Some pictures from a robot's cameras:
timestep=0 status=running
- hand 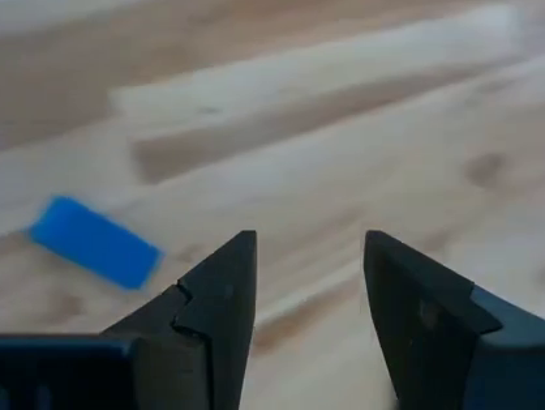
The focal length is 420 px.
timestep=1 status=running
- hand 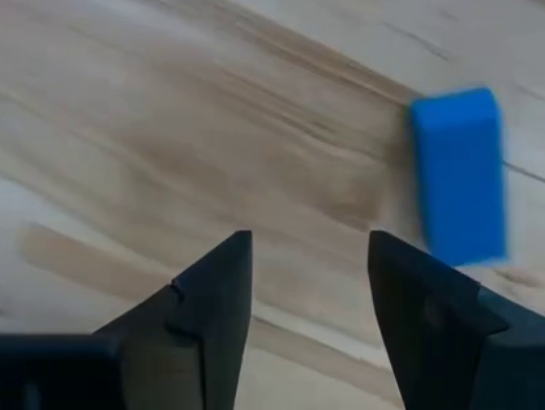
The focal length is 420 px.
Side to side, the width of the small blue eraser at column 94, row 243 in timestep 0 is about 2.3 cm.
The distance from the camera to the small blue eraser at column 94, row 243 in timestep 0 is 18.2 cm.
